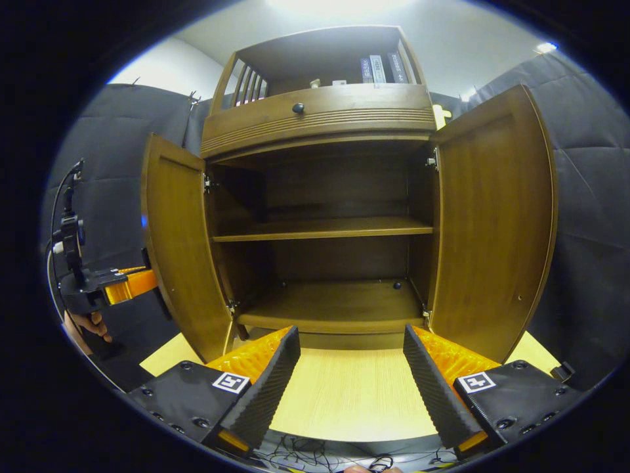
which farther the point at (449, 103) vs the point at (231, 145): the point at (449, 103)
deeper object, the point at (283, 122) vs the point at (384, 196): the point at (384, 196)
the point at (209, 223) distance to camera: 49.4 centimetres
